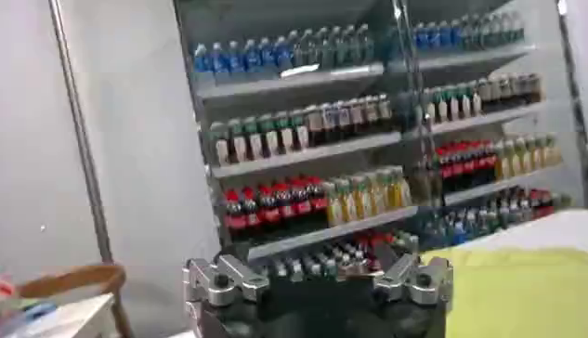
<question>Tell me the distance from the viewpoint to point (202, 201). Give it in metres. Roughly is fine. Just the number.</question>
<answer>1.7</answer>
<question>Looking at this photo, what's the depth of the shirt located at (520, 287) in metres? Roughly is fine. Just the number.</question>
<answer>0.4</answer>
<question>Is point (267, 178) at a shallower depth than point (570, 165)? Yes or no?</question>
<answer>Yes</answer>
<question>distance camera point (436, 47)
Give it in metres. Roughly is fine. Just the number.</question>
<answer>1.6</answer>
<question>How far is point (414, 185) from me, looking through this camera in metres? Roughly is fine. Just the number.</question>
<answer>1.5</answer>
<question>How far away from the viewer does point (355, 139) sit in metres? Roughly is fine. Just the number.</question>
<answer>1.5</answer>
